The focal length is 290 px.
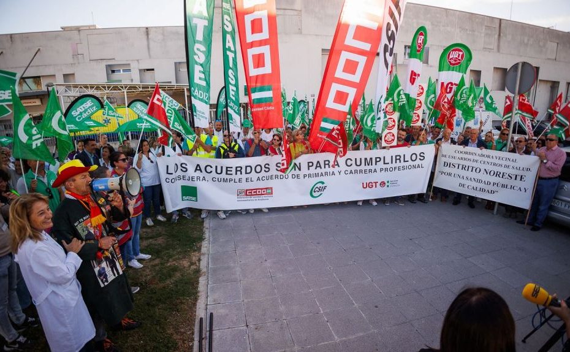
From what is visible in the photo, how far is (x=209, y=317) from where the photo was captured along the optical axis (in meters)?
3.51

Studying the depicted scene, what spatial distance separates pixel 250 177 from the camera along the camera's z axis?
22.4 ft

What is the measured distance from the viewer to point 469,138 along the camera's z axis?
7738mm

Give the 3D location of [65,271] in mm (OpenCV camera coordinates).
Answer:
(-1827, 798, 2371)

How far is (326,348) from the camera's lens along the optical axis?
119 inches

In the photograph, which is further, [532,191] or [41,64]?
[41,64]

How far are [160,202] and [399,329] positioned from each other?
584 centimetres

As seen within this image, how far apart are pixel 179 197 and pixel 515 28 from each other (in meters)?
36.7

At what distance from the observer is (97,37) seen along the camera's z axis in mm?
21734

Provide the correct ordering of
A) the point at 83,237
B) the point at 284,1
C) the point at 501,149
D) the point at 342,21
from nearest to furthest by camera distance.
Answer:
the point at 83,237 < the point at 342,21 < the point at 501,149 < the point at 284,1

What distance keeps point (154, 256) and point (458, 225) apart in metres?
6.22

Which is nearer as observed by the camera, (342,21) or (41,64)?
(342,21)

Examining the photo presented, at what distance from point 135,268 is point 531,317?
561 centimetres

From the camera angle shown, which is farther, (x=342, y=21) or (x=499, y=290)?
(x=342, y=21)

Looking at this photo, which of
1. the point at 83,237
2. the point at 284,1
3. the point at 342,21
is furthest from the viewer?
the point at 284,1

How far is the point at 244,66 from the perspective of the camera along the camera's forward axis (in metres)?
5.63

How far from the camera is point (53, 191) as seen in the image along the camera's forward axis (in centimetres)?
500

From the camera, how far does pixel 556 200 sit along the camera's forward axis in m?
5.81

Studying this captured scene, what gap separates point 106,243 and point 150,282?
5.79 ft

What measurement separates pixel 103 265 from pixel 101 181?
34.6 inches

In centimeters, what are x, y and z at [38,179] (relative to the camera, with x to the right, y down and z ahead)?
(-406, 7, 470)

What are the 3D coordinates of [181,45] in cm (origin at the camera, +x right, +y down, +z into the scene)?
(-788, -994, 2177)

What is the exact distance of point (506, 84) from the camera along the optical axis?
6.58m
